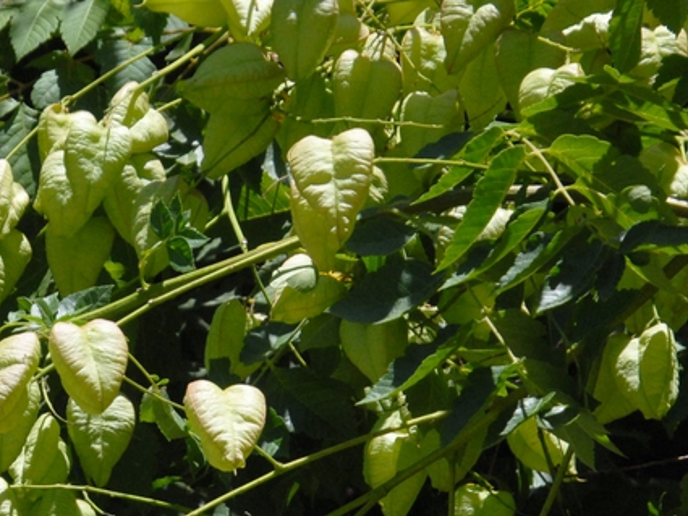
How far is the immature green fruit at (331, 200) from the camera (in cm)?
254.0
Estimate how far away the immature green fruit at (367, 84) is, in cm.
260.0
